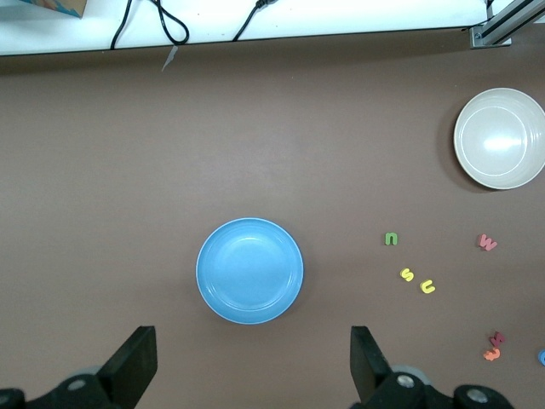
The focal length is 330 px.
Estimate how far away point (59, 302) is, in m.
0.618
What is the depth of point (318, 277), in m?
0.643
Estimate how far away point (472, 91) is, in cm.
65.5
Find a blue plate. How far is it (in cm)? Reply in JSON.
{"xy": [250, 260], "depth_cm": 62.9}
